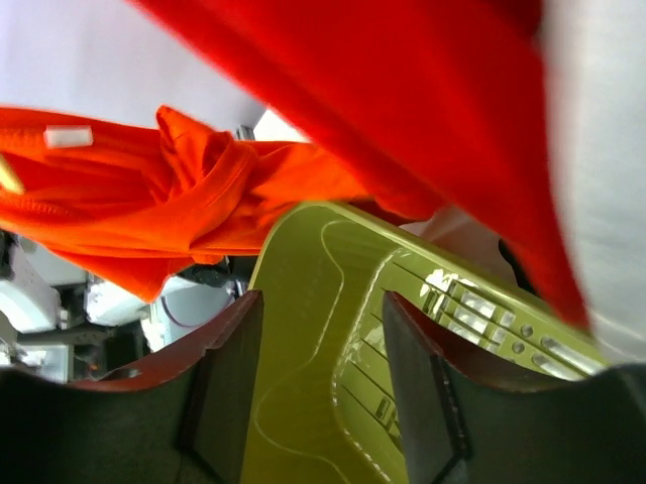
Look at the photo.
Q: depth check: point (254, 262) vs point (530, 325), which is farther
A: Point (254, 262)
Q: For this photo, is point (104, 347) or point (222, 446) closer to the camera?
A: Point (222, 446)
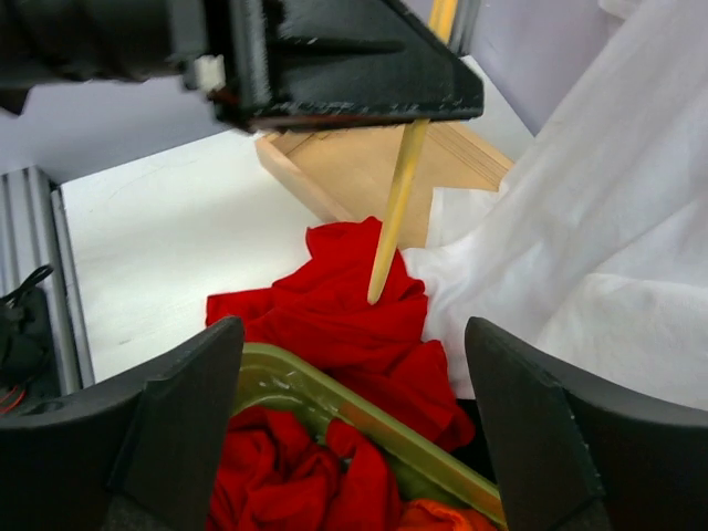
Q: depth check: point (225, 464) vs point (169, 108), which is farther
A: Point (169, 108)
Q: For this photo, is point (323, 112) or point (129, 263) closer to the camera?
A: Point (323, 112)
